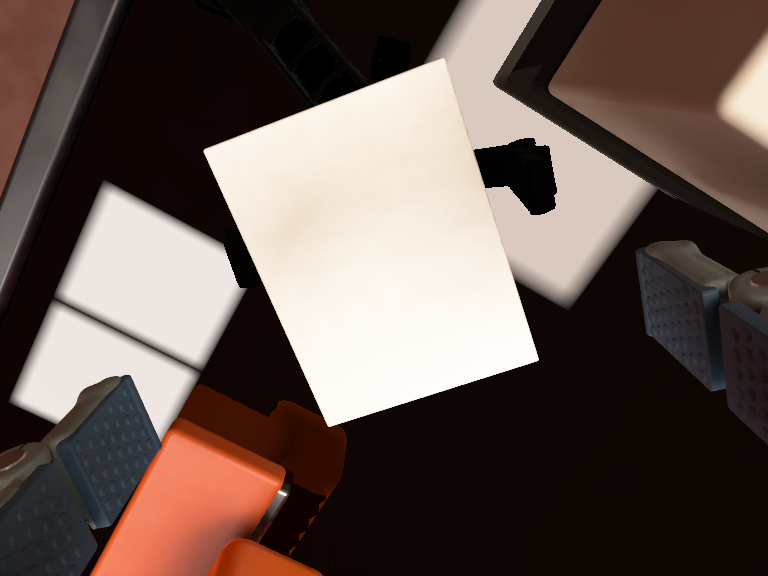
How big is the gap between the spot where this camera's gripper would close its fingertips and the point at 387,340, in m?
0.073

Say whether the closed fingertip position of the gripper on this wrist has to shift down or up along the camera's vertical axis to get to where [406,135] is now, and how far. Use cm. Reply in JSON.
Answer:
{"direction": "up", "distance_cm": 7.1}

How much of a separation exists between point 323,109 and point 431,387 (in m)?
0.115

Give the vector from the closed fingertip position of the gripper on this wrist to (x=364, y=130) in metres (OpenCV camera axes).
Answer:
(-0.007, -0.073, 0.047)

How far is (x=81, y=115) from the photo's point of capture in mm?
217

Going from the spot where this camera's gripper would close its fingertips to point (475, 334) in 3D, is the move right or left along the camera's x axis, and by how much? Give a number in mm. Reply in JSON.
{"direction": "right", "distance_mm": 35}

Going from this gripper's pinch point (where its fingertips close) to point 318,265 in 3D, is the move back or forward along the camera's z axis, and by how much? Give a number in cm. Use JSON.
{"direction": "forward", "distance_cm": 6.4}

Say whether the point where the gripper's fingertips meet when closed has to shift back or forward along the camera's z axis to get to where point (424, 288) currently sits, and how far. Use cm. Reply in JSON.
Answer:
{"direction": "forward", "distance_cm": 6.6}

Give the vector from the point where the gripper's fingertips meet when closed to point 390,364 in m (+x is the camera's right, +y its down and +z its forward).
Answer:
(0.002, 0.013, 0.077)

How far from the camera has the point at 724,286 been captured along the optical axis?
128 mm

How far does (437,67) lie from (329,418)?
14.1 centimetres

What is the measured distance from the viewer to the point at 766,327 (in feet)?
0.358

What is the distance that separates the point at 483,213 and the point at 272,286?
0.083 meters

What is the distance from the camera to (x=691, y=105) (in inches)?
4.38

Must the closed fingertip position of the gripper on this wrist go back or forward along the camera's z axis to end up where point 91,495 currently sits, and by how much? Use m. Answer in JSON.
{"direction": "back", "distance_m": 0.025}

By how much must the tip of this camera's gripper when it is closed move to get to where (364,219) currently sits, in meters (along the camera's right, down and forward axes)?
(-0.007, -0.043, 0.058)

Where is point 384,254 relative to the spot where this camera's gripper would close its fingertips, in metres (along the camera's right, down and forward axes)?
(0.000, -0.030, 0.062)

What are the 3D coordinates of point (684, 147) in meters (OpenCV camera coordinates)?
(0.074, -0.035, 0.153)

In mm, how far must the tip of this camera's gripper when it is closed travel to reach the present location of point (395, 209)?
73

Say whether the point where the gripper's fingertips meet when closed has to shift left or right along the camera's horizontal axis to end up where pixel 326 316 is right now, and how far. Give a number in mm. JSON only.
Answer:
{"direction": "left", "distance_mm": 22}
